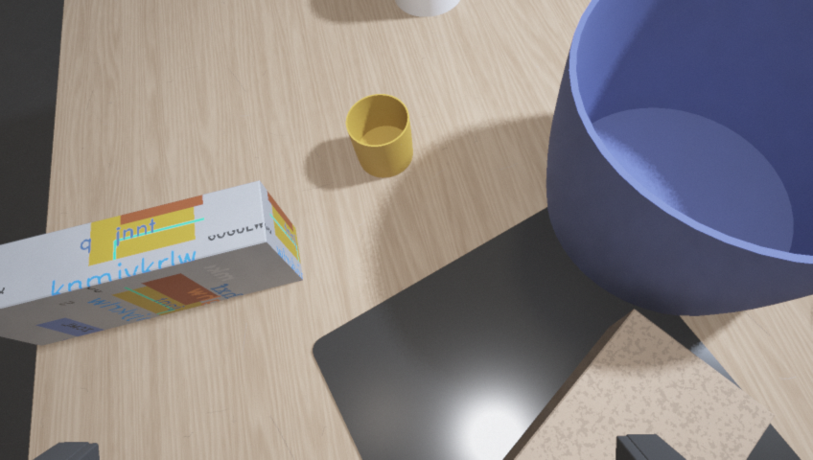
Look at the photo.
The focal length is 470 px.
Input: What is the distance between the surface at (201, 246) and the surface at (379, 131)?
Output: Approx. 6.8 inches.
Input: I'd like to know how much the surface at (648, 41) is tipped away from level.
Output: Approx. 85 degrees.
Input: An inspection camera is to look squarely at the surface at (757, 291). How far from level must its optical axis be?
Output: Approx. 2 degrees.
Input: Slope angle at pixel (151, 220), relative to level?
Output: Approx. 0 degrees.
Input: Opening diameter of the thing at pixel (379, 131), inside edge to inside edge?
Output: Approx. 1.8 inches.
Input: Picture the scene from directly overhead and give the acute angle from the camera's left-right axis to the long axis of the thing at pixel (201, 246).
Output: Approx. 13 degrees.
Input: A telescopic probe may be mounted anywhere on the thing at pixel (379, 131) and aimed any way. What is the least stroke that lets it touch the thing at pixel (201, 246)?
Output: Approx. 2.8 inches.
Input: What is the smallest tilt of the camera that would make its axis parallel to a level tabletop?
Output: Approx. 66 degrees.
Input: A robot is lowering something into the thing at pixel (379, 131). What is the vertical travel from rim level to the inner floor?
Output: Approx. 1.5 inches.
